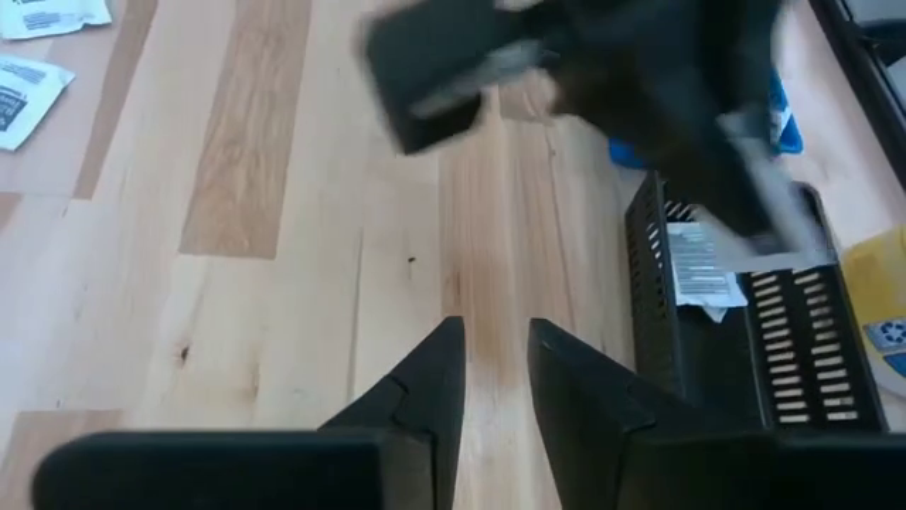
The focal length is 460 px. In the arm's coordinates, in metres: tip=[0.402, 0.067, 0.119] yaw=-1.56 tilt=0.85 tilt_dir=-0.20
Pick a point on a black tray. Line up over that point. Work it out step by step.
Black tray: pixel (769, 367)
Going straight down, the gripper lands at: (418, 410)
Gap right in the image ≈ 0.205 m
Gap up in the image ≈ 0.029 m
Image right, in the arm's axes = (cos(yaw), sin(yaw)) = (cos(-1.56), sin(-1.56)) = (0.011, -1.000)
Image up, in the arm's axes = (-sin(yaw), cos(yaw)) = (1.000, 0.011)
Move = gap right * image right + gap up * image up = 0.205 * (0.011, -1.000) + 0.029 * (1.000, 0.011) = (0.031, -0.205) m
New position = tip + move = (0.402, 0.067) + (0.031, -0.205) = (0.433, -0.138) m
Distance to move = sqrt(0.031^2 + (-0.205)^2) = 0.207 m
Lined up already (within 0.02 m)? 0.207 >= 0.02, so no
